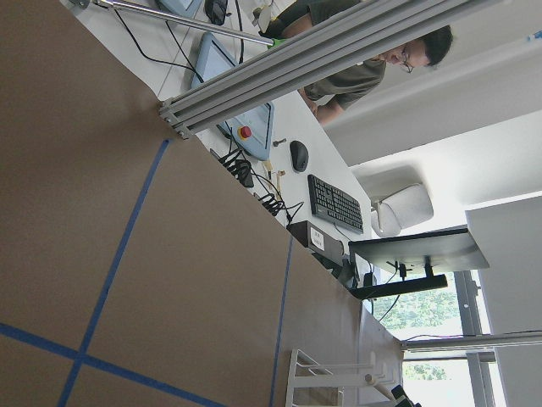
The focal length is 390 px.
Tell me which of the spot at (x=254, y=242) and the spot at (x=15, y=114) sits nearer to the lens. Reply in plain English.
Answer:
The spot at (x=15, y=114).
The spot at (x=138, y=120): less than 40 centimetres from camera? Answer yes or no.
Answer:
No
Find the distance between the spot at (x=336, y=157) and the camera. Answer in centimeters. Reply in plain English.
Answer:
The camera is 162 centimetres from the spot at (x=336, y=157).
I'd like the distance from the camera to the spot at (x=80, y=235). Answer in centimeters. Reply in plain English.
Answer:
I'd say 48 centimetres.
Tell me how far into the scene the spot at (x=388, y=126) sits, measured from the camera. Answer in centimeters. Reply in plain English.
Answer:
I'd estimate 248 centimetres.
